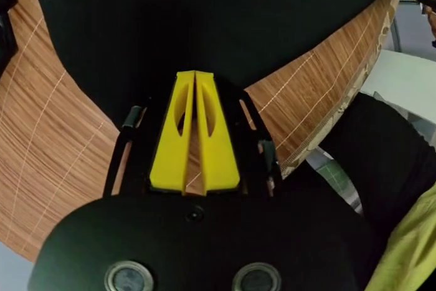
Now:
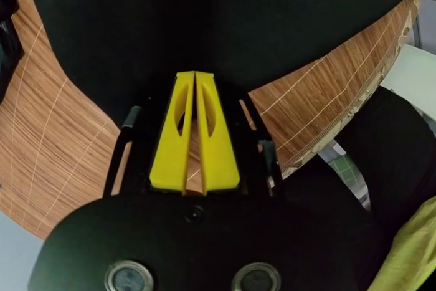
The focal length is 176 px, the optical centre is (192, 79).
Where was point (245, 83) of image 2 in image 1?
[241, 79]
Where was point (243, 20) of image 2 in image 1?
[239, 19]
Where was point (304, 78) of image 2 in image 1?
[296, 74]
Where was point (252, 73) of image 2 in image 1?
[249, 70]
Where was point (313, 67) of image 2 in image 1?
[304, 64]
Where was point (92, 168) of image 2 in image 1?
[83, 177]
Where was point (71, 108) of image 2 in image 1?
[65, 109]
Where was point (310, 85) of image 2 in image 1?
[302, 81]
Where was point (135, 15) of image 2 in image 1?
[138, 13]
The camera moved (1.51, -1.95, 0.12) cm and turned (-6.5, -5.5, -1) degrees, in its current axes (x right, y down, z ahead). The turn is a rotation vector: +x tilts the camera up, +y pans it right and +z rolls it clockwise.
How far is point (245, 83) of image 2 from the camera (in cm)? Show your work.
Match in image 1: (241, 79)
Lens distortion: small
Without the rotation = (241, 79) rotated by (6.5, 5.5, 1) degrees = (260, 60)
Disparity in y = 60 - 83 = -23 px
Pixels from centre = 60 - 79 = -19 px
Depth = (focal length * move down - pixels from centre * move ahead) / disparity = (176 * (-1.95) - (-19) * 0.12) / (-23) = (-343.2 - (-2.28)) / (-23) = -340.92 / (-23) = 14.8 cm
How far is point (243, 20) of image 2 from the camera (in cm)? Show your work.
Match in image 1: (239, 19)
Lens distortion: small
Without the rotation = (239, 19) rotated by (6.5, 5.5, 1) degrees = (262, -6)
Disparity in y = -6 - 20 = -26 px
Pixels from centre = -6 - 79 = -85 px
Depth = (focal length * move down - pixels from centre * move ahead) / disparity = (176 * (-1.95) - (-85) * 0.12) / (-26) = (-343.2 - (-10.2)) / (-26) = -333 / (-26) = 12.8 cm
